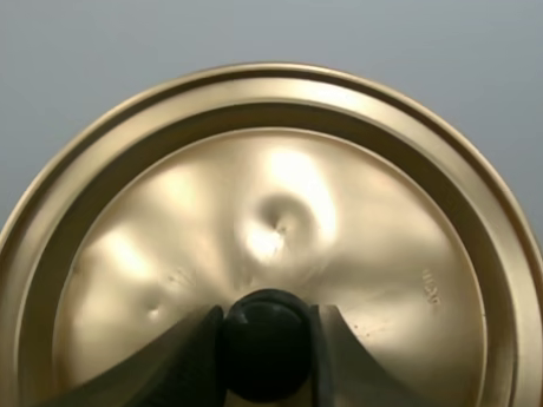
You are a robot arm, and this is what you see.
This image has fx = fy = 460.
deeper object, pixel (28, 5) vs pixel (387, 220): Pixel (28, 5).
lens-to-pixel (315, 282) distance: 5.7 inches.
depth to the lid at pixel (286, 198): 6.0 inches.
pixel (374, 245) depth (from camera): 5.8 inches.
